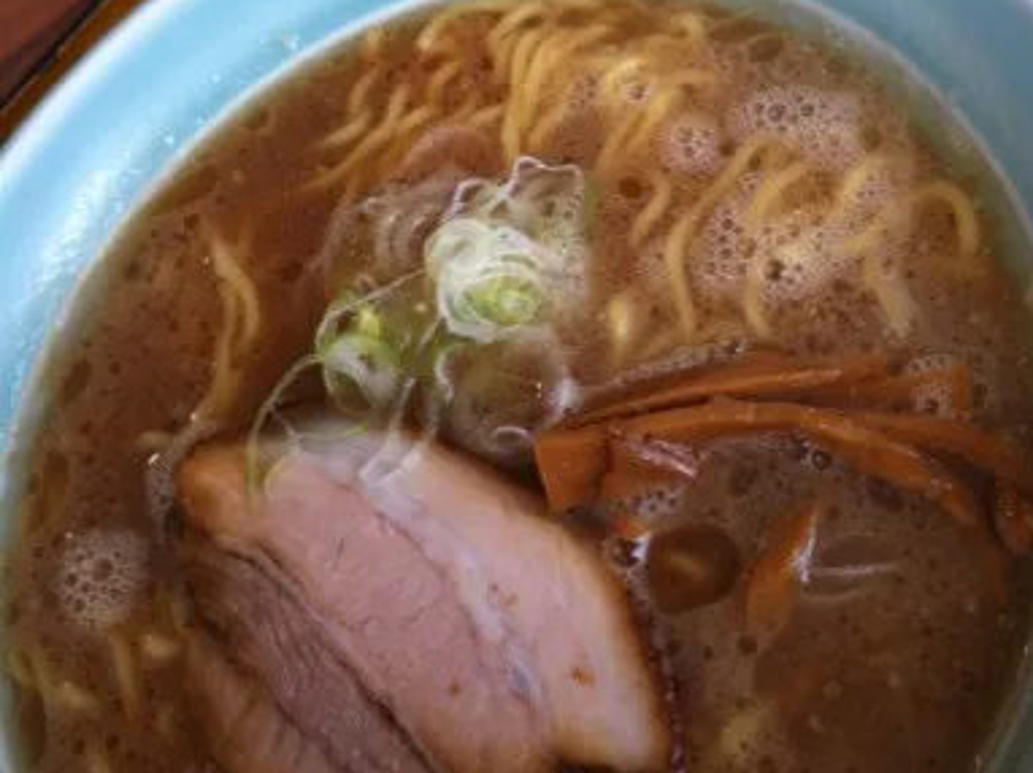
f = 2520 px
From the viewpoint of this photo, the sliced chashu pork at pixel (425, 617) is 43.5 cm away.
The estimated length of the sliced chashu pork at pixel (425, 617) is 9.7 cm.
